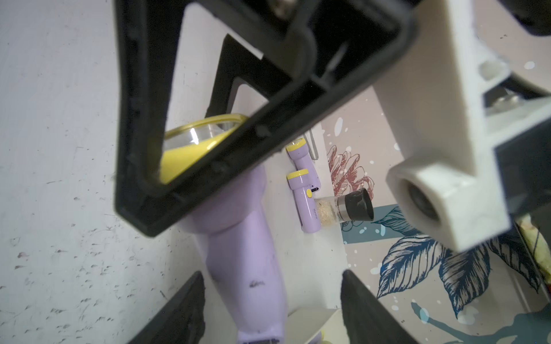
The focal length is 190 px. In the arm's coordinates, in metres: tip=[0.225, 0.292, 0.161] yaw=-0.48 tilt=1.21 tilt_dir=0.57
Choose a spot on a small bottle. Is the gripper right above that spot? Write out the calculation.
Small bottle: at (351, 207)
Where the gripper would land: (143, 277)
Error right in the picture ≈ 0.294 m
Error up in the picture ≈ 0.117 m
Picture right, in the arm's axes = (cos(yaw), sin(yaw)) = (cos(-0.48), sin(-0.48)) = (0.887, -0.462)
Picture up, in the arm's axes = (-sin(yaw), cos(yaw)) = (0.462, 0.887)
Move = error right × picture right + error up × picture up = 0.294 × (0.887, -0.462) + 0.117 × (0.462, 0.887) = (0.315, -0.032) m
New position = tip + move = (0.225, 0.292) + (0.315, -0.032) = (0.540, 0.260) m
Length of the move = √(0.315² + (-0.032)²) = 0.317 m
Lined up (within 0.02 m)? 0.317 ≥ 0.02, so no
